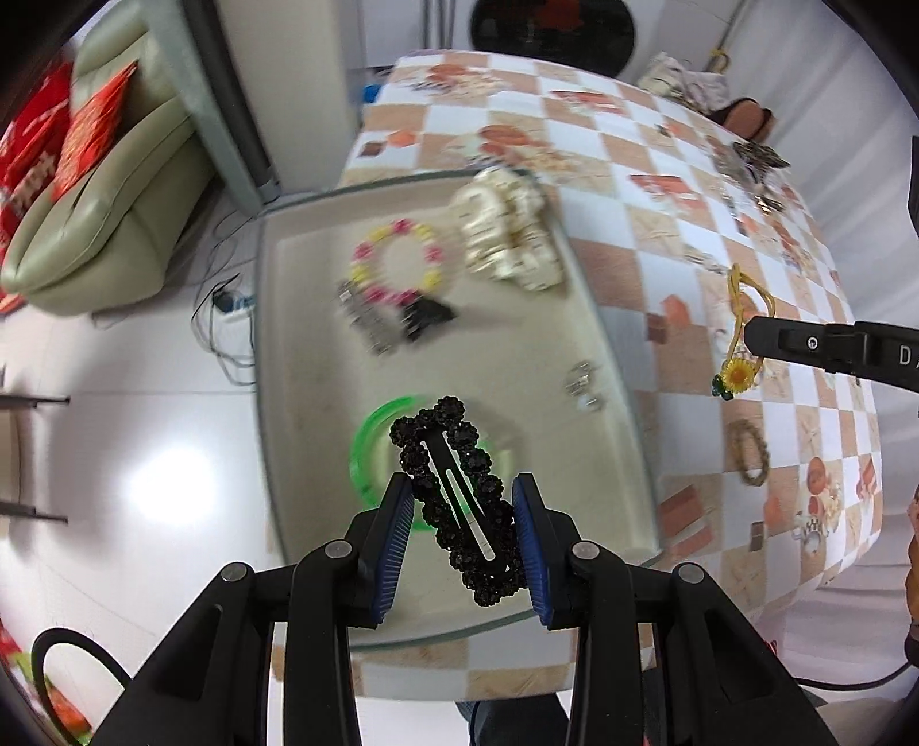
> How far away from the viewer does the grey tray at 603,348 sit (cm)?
21.1 centimeters
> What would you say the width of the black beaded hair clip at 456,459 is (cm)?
3.1 centimeters
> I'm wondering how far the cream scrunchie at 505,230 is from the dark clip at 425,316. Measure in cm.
7.7 centimeters
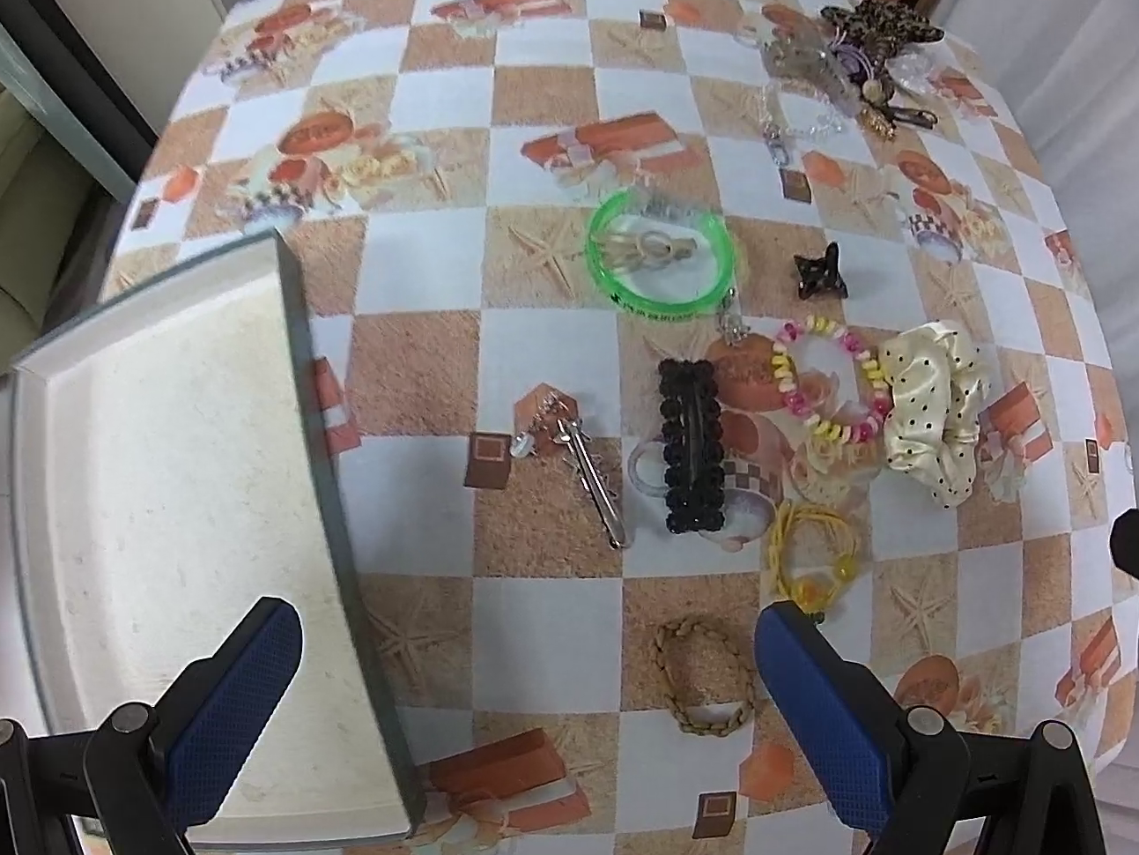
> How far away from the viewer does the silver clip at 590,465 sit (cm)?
24.1 centimeters
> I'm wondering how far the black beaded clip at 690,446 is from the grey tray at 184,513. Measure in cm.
25.3 centimeters
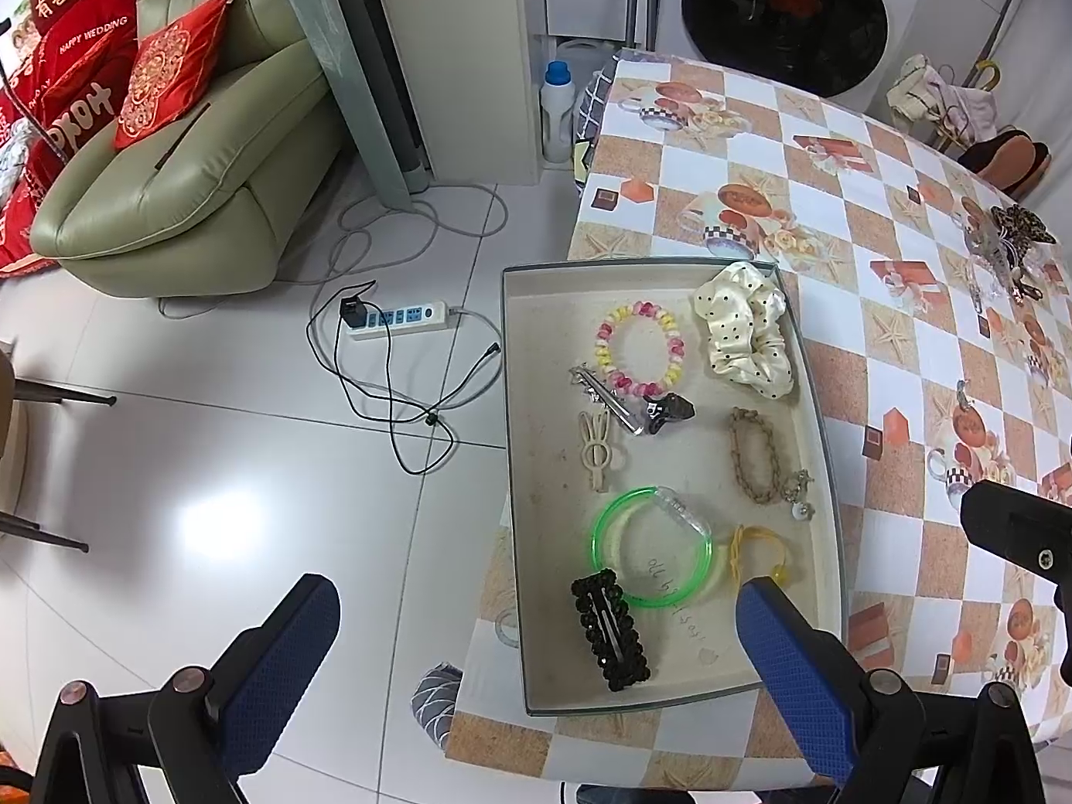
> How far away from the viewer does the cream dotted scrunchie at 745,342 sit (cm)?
28.7 centimeters
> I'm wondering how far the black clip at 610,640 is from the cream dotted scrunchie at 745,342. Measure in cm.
20.7 centimeters
